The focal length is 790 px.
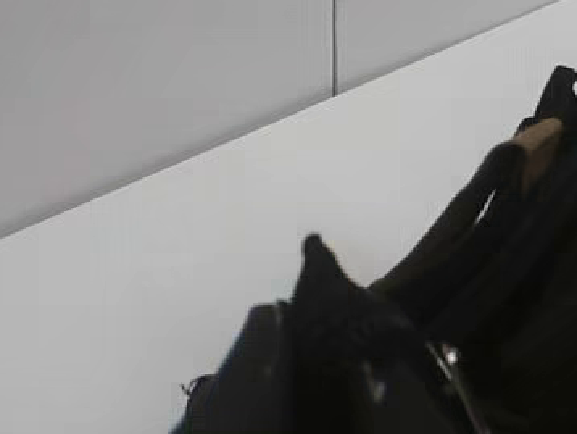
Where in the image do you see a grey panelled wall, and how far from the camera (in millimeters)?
(105, 0), 501 millimeters

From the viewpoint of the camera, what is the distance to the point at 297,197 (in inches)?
21.60

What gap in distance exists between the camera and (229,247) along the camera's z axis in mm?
516

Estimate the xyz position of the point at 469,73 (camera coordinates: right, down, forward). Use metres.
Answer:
(0.153, -0.121, 0.656)

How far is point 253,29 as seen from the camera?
0.582 m

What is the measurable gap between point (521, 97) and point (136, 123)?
0.992ft

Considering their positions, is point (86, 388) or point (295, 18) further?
point (295, 18)

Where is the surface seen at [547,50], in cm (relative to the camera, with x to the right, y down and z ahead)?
(22.4, -14.4, 67.5)

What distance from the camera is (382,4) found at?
639mm

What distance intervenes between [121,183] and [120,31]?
11.6 cm

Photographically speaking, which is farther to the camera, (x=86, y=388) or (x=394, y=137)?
(x=394, y=137)

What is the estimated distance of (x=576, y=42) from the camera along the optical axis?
0.681m

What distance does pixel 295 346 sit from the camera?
0.341 feet

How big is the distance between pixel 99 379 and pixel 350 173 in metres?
0.226

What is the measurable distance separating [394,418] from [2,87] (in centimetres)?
46.2

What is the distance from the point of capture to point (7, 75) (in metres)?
0.491

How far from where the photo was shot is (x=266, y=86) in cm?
61.4
